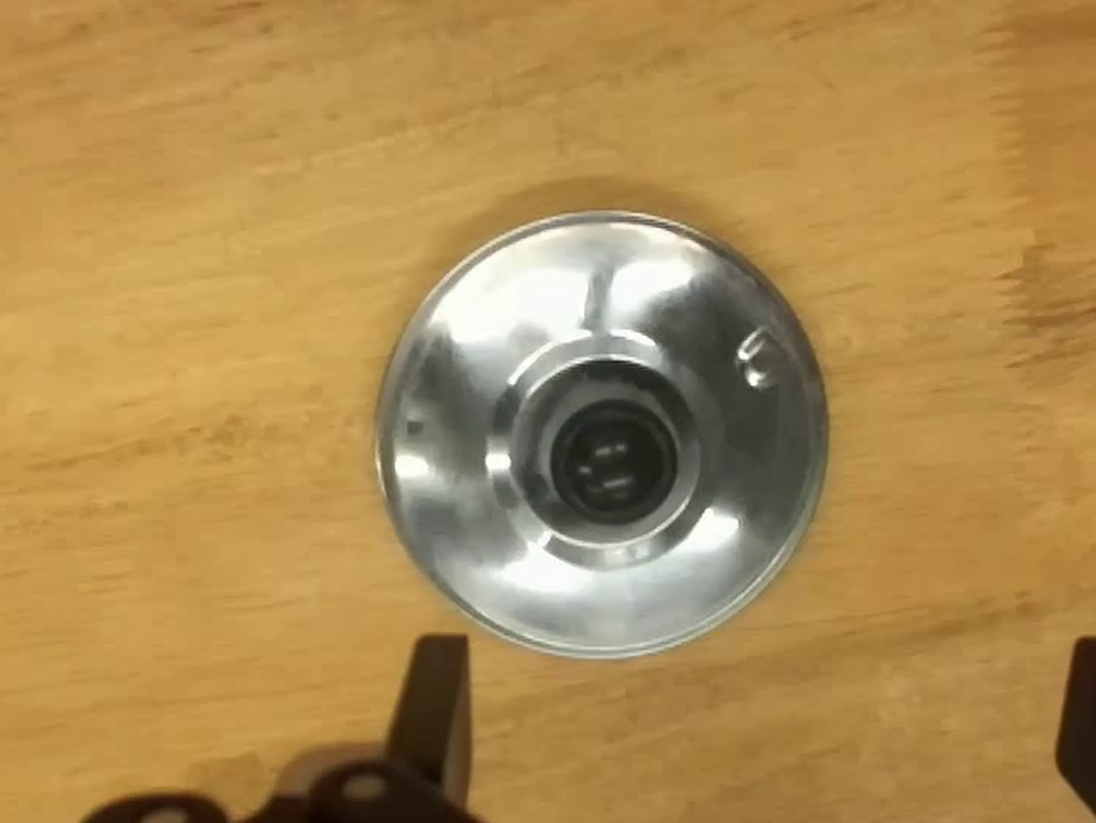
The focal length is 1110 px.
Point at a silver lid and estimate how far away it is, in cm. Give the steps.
Pixel: (601, 415)
Opposite edges: (444, 592), (760, 276)
Size in pixels = sqrt((760 - 444)**2 + (592 - 276)**2) = 447 px
Physical size ~ 9.2 cm
Depth = focal length * physical size / size in pixels = 1110 * 9.2 / 447 = 22.8 cm
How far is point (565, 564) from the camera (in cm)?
23.4
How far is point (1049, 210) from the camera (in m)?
0.228
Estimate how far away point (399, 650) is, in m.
0.251
